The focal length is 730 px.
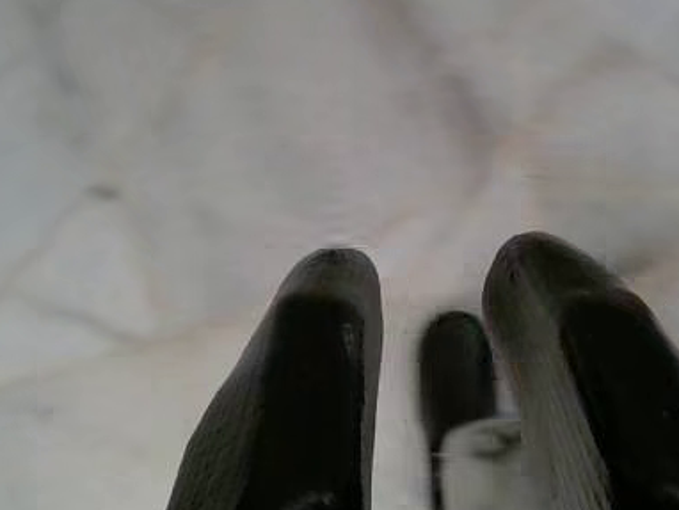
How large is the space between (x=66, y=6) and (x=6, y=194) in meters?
0.212

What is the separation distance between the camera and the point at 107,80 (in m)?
0.770

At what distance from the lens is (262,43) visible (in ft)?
2.462

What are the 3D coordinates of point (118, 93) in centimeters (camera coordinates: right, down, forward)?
(-23.1, -16.9, 76.6)

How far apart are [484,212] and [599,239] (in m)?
0.104

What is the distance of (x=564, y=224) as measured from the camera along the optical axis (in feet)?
2.075

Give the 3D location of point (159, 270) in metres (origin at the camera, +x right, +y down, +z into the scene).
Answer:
(-0.169, 0.015, 0.696)

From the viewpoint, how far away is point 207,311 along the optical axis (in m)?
0.671

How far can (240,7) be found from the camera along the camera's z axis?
2.493 feet

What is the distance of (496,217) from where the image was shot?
643 millimetres

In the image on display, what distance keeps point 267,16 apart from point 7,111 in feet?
0.965

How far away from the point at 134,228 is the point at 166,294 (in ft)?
0.268

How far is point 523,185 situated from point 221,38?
351 mm

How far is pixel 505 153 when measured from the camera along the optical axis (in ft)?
2.160

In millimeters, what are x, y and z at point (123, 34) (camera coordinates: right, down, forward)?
(-229, -234, 774)

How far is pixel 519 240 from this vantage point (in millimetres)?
100

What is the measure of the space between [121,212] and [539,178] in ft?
1.332

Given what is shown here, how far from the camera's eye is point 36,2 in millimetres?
792
